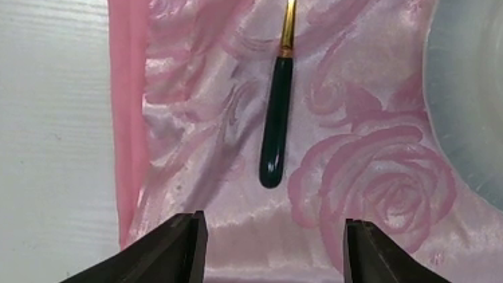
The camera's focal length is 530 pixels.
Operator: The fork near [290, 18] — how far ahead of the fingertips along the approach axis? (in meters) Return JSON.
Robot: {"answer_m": 0.175}
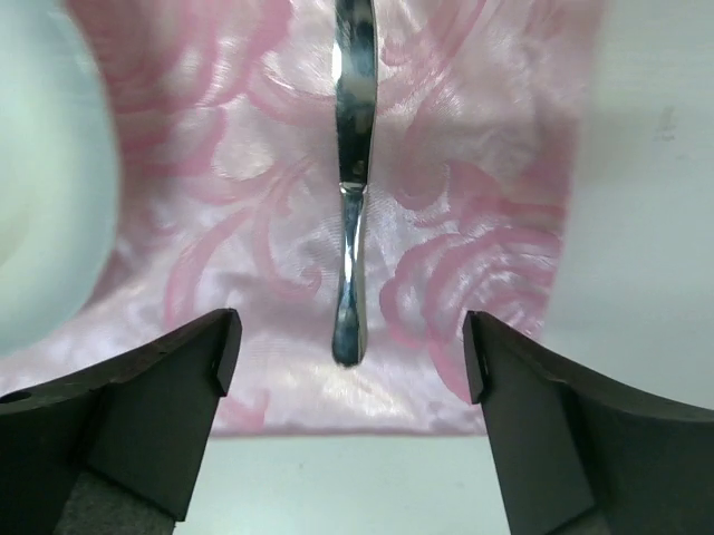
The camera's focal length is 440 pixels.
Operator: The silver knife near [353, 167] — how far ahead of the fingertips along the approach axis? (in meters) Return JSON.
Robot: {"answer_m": 0.064}
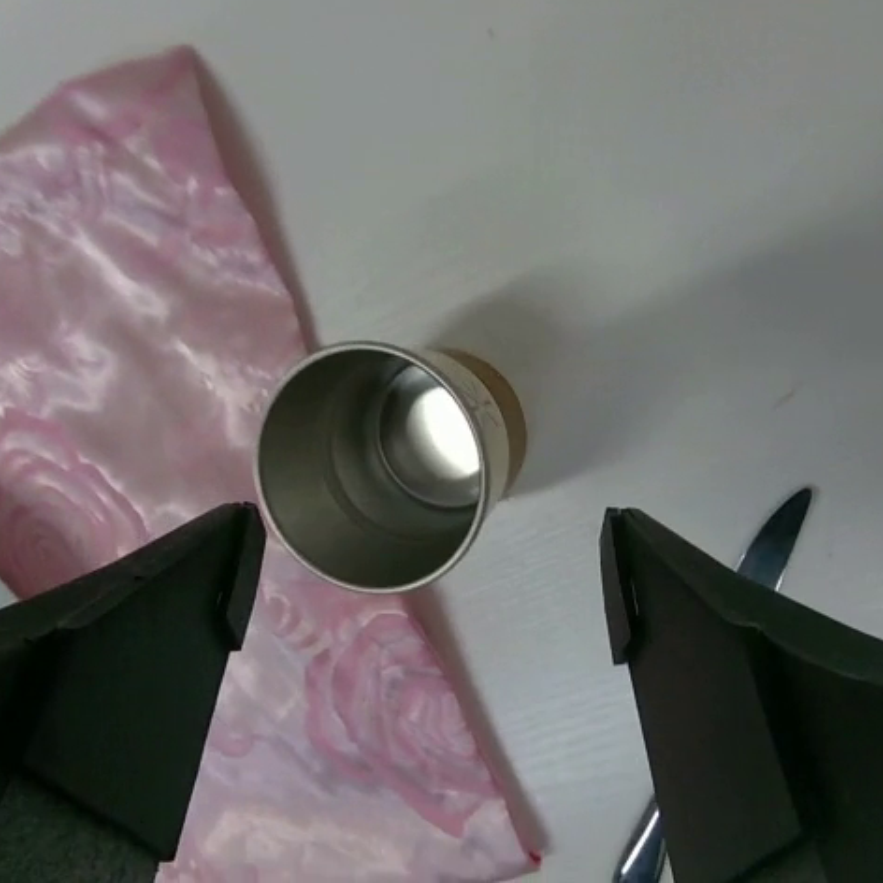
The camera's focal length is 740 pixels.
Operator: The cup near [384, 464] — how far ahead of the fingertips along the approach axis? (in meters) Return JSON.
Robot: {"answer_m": 0.098}
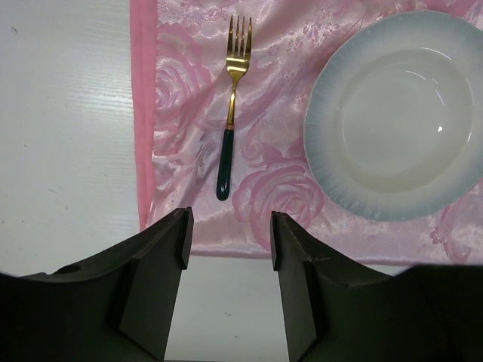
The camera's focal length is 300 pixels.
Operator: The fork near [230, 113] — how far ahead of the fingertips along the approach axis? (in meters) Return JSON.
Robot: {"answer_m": 0.174}
